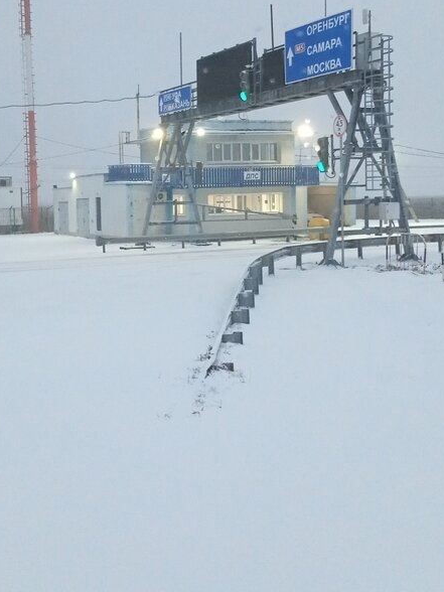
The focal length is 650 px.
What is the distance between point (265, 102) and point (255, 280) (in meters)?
8.80

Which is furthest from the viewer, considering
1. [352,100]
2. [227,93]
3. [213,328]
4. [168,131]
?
[168,131]

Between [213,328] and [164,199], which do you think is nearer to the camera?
[213,328]

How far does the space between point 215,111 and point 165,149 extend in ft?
20.0

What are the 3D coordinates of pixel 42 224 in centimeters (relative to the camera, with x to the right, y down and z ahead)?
(-1431, -577, 5051)

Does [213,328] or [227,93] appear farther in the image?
[227,93]

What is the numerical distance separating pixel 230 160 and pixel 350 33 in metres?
22.7

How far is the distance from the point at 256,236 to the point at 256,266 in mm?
16117

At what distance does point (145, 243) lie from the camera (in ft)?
92.7

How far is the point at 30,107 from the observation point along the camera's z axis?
1641 inches

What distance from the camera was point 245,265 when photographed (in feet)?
69.5

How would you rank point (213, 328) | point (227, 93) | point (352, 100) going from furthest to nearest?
point (227, 93)
point (352, 100)
point (213, 328)

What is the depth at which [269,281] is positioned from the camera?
55.8 ft

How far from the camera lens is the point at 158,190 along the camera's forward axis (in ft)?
110

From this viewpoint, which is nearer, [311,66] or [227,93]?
[311,66]

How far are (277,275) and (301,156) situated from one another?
24700mm

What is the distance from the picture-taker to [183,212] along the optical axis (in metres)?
36.6

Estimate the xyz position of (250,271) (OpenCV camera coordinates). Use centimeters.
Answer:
(62, -58, 1457)

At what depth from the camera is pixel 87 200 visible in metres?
37.6

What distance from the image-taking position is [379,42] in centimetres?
1782

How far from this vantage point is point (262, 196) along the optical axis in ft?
125

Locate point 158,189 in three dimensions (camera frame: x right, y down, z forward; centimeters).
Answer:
(-331, -557, 3319)

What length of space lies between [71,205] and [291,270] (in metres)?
23.7
